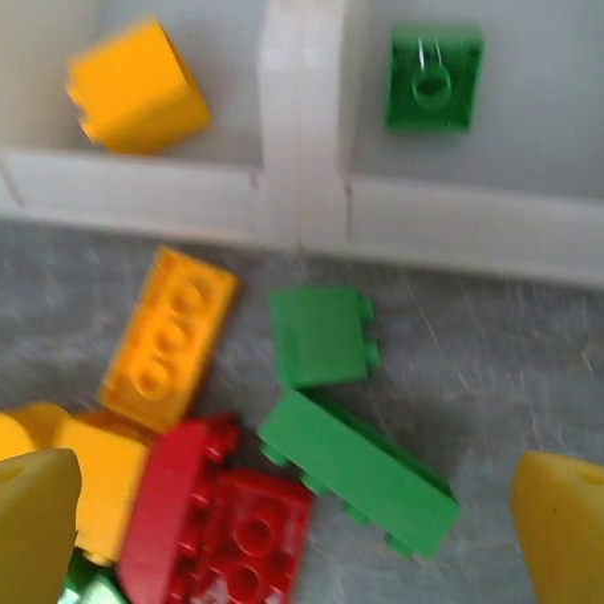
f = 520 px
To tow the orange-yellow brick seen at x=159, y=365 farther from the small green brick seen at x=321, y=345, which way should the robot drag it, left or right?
left

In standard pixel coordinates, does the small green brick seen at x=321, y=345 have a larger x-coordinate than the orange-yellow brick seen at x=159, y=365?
yes

